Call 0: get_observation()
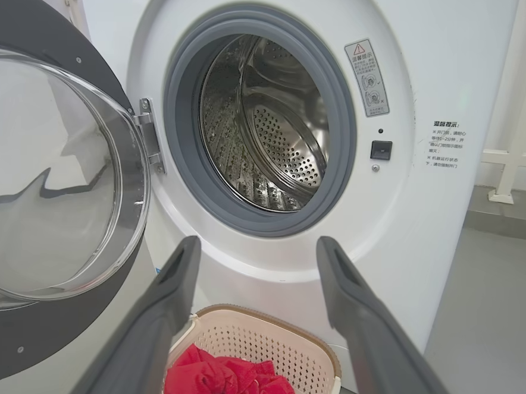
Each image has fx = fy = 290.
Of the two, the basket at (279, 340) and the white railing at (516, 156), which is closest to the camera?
basket
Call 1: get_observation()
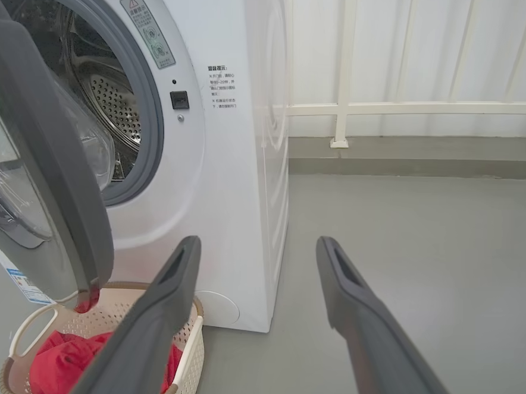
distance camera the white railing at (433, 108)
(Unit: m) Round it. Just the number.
1.06
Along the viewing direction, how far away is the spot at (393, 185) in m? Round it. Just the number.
1.06
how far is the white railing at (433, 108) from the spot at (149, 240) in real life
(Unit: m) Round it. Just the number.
1.08
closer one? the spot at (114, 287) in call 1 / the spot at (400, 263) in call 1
spot at (114, 287) in call 1
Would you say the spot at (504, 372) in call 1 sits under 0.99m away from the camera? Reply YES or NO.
YES.
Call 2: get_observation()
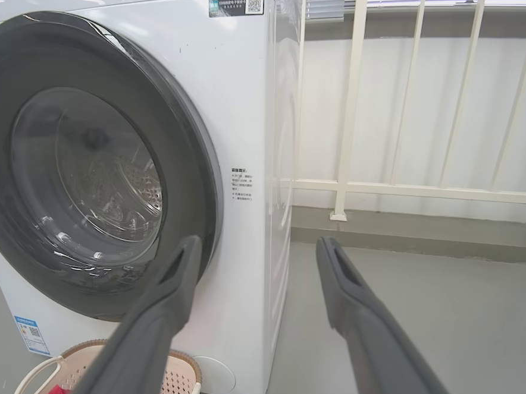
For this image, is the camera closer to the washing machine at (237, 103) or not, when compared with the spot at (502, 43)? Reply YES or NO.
YES.
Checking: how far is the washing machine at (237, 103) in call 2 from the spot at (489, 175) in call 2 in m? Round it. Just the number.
1.24
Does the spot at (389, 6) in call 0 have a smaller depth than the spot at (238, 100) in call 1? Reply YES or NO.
YES.
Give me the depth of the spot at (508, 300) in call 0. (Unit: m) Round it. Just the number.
0.72
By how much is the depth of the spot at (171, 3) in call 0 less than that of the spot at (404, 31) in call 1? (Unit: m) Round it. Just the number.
0.61
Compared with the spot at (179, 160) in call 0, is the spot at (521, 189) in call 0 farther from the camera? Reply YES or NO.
YES.
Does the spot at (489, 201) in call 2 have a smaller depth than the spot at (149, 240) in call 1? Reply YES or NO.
NO.
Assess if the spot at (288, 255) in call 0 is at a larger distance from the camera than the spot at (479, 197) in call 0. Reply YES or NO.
NO.
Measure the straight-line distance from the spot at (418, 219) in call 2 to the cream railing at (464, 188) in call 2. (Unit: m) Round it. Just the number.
0.23
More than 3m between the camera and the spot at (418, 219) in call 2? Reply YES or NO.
NO.
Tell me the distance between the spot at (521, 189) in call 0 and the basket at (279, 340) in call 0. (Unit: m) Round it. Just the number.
1.08
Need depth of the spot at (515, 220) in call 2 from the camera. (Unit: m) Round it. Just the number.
1.27
